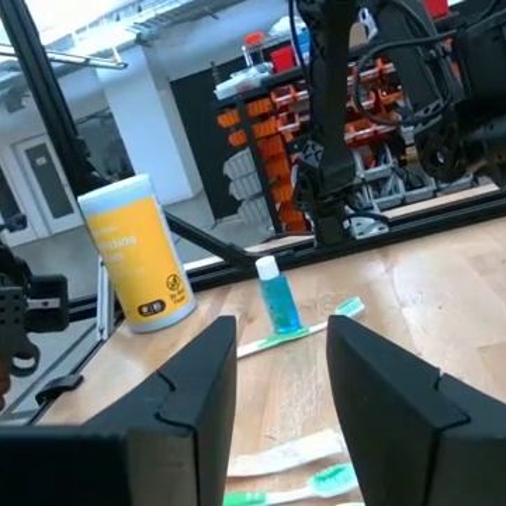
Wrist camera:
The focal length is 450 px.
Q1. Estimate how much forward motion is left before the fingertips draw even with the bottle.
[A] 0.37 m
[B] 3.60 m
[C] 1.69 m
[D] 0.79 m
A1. A

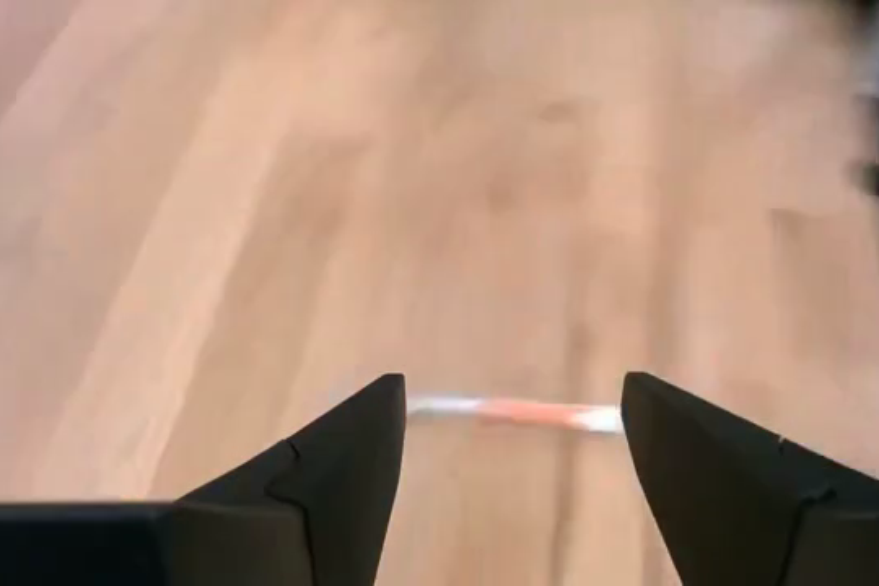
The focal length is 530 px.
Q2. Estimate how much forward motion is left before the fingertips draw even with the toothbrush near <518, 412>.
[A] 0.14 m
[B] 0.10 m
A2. A

